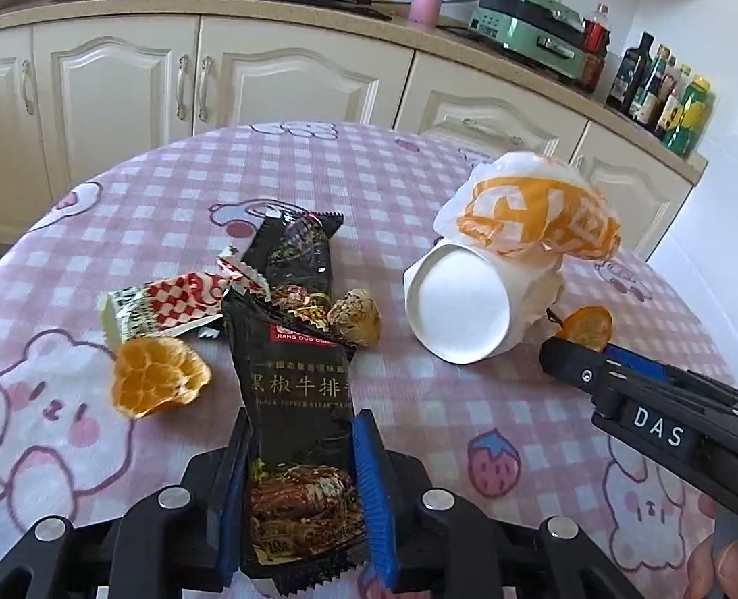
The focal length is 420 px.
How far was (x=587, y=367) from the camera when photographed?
6.55 inches

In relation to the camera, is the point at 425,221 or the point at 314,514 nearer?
the point at 314,514

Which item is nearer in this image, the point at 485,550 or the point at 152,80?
the point at 485,550

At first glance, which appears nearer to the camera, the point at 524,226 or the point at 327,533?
the point at 327,533

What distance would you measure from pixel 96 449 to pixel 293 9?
0.762 m

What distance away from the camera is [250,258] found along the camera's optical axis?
0.198 meters

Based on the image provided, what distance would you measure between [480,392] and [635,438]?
0.082 meters

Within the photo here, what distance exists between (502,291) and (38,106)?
103.9 cm

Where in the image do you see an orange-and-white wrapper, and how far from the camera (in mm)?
[534,216], 163 mm

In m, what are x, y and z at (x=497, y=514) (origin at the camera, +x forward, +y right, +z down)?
(0.144, 0.053, 0.083)

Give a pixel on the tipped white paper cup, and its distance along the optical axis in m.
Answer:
[463,307], 0.179 m

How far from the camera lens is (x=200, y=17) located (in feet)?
1.976

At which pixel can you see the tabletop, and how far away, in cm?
[169,202], 22.5 cm

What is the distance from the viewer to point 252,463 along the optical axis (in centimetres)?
10.6

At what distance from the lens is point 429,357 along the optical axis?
19.4cm

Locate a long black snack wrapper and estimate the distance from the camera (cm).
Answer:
(298, 391), 12.4 cm

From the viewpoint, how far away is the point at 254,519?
0.318 ft

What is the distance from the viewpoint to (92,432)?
0.390 feet

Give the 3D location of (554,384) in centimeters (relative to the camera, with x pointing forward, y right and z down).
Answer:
(20.6, 10.1, 4.4)

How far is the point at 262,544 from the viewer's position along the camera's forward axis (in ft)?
0.307

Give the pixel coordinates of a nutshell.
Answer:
(355, 317)

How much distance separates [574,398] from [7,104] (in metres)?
1.174

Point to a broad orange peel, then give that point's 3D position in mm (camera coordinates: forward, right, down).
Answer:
(159, 381), at (137, -76, 30)
